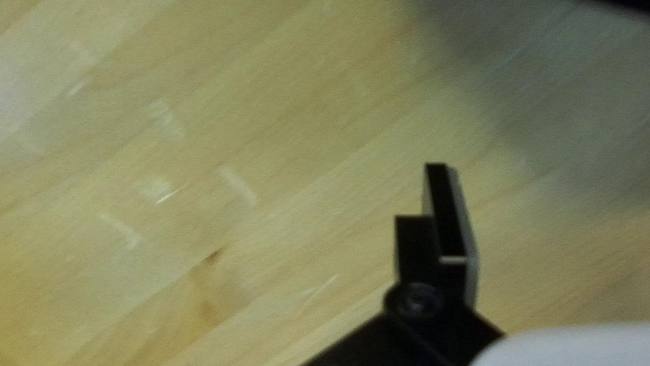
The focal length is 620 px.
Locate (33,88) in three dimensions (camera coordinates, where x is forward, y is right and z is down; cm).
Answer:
(23.4, -10.5, -3.4)

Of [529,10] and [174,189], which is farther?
[174,189]

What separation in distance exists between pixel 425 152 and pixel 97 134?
0.407 feet

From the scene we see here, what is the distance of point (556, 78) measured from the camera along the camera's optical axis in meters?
0.229

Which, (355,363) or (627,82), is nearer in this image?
(355,363)

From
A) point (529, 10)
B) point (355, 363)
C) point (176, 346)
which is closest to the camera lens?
point (355, 363)

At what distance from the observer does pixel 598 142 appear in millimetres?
237

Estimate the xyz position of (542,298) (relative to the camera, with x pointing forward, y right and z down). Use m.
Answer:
(0.264, 0.096, 0.051)

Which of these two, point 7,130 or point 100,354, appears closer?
point 7,130

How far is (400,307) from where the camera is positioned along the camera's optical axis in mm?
102

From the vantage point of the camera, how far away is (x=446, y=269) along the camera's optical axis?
0.107 meters

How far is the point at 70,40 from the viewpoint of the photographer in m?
0.228

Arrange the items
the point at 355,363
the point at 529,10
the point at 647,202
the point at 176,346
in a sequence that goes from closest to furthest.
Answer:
the point at 355,363 < the point at 529,10 < the point at 647,202 < the point at 176,346

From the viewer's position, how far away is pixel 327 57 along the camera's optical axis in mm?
228

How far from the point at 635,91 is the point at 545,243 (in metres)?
0.071

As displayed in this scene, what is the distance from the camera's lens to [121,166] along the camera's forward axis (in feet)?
0.803

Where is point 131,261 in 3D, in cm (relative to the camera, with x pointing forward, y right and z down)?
(26.0, -7.8, 3.2)

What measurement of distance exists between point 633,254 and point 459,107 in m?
0.103

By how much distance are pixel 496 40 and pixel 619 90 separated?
5.3cm

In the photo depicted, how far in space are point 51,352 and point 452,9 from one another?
218 millimetres

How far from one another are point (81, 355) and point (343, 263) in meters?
0.120

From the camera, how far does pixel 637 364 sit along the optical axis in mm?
71

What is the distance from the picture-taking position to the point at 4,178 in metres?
0.247
